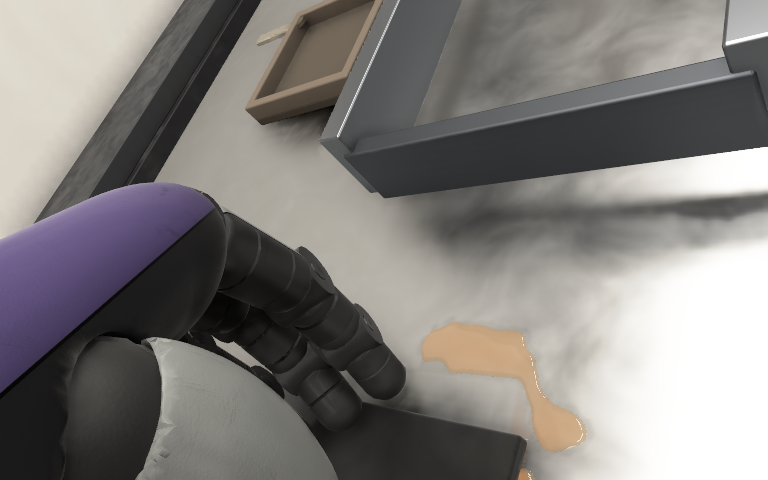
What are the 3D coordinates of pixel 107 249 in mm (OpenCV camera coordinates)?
(-64, 2, 143)

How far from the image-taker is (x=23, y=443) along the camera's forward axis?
9.7 cm

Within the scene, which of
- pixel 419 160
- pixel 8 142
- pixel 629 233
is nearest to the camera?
pixel 629 233

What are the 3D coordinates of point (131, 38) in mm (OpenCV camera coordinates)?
(-383, -306, 938)

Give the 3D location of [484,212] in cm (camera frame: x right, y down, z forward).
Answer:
(6.1, -1.7, 37.7)

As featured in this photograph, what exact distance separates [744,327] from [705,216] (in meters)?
0.06

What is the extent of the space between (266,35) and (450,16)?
0.987 ft

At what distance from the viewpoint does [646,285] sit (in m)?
0.29

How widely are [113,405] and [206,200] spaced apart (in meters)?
0.10

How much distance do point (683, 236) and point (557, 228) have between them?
0.215 feet

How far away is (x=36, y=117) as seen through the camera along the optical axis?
2.720 feet

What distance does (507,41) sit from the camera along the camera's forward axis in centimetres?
46.2

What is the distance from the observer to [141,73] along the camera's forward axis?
36.05 inches

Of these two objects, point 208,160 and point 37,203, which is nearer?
point 208,160

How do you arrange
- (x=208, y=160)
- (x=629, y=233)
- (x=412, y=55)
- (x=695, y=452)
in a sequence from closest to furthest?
(x=695, y=452) < (x=629, y=233) < (x=412, y=55) < (x=208, y=160)

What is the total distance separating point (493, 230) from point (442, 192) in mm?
59

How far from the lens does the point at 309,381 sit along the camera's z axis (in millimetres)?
318

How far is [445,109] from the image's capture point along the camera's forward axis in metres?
0.46

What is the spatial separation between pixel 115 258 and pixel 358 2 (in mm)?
533

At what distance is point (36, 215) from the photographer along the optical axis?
2.696 ft

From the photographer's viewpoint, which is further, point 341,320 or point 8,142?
point 8,142

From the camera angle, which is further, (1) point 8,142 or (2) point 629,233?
(1) point 8,142

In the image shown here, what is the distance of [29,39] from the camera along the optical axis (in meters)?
0.83
